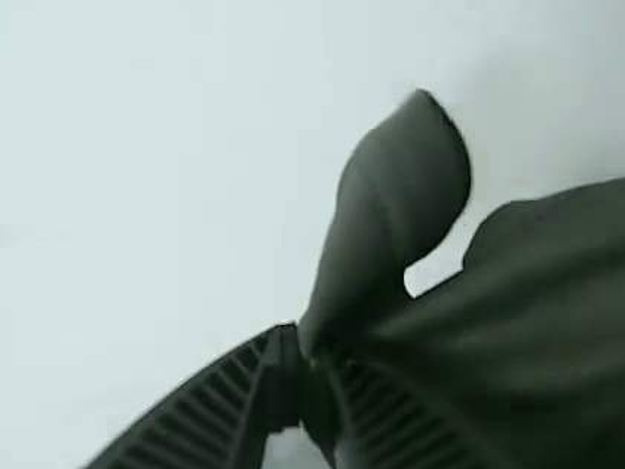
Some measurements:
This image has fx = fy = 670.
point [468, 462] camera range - 9.3 centimeters
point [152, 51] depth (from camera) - 30.3 centimeters
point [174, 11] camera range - 29.7 centimeters
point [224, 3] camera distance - 29.4 centimeters
